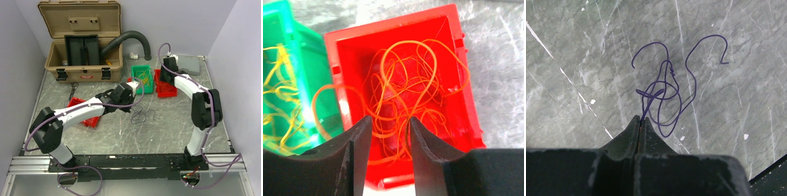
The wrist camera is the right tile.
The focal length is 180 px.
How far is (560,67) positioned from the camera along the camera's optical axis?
229 millimetres

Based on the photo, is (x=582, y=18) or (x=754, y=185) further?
(x=754, y=185)

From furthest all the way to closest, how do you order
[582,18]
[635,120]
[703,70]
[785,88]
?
[785,88] > [703,70] > [582,18] > [635,120]

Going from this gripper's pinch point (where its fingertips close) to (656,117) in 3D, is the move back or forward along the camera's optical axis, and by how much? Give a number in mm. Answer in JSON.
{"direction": "forward", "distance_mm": 111}

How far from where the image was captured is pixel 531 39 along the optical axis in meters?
0.218

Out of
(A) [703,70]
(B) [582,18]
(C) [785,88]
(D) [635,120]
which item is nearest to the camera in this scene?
(D) [635,120]

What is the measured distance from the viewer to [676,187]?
0.030 meters

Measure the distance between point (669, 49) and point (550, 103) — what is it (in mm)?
179

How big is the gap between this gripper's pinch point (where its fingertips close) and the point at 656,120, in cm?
11.3

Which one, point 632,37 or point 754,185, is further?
point 754,185

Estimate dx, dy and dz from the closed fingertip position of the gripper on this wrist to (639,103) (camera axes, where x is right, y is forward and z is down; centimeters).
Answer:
(-1.3, 10.4, -1.0)

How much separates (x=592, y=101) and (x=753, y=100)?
0.805 feet

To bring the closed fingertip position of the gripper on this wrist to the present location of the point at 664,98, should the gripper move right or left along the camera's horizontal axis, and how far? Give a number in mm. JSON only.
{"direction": "right", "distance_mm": 24}

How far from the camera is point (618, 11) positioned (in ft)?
0.763

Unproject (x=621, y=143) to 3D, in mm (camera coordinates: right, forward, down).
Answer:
(-17, 86, 23)

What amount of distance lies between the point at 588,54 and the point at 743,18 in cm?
22.8

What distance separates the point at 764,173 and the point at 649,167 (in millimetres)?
355

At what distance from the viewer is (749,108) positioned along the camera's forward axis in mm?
283

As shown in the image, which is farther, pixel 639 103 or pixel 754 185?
pixel 754 185

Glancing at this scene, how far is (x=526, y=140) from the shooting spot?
23.3 cm

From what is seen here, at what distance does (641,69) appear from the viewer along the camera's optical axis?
247mm

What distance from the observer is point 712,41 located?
25.9 cm

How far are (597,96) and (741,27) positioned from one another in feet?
0.764

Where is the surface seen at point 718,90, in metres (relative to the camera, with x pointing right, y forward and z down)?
(0.094, 0.271, -0.011)

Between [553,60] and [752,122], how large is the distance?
311 millimetres

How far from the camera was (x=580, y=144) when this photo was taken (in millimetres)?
247

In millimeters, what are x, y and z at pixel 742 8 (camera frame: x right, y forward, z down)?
(126, 261, -131)
